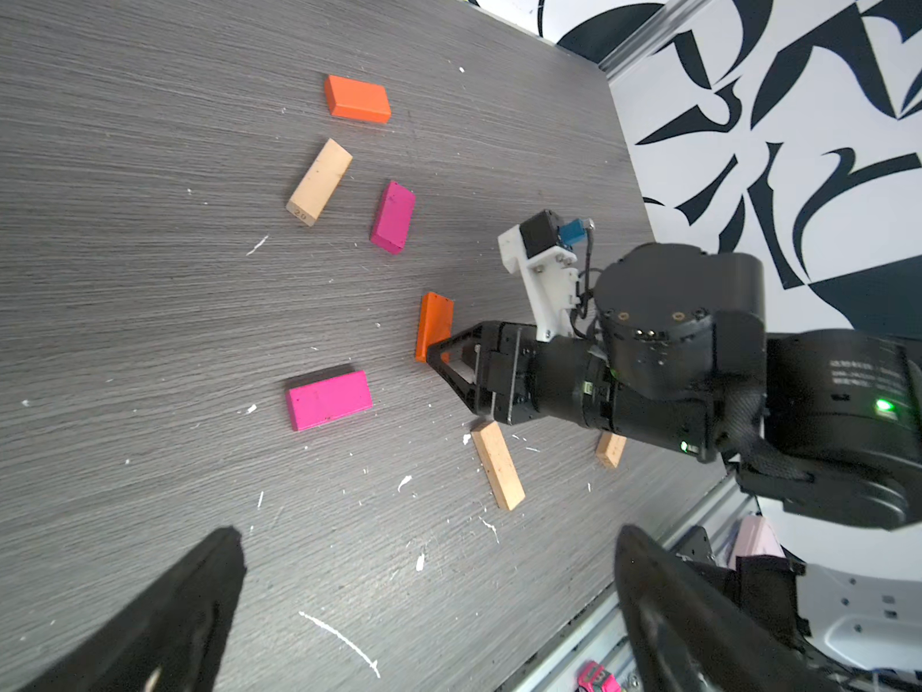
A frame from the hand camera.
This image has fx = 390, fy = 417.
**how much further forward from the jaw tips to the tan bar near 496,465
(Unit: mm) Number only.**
207

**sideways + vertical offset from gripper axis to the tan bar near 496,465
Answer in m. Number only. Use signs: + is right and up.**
[0.073, -0.178]

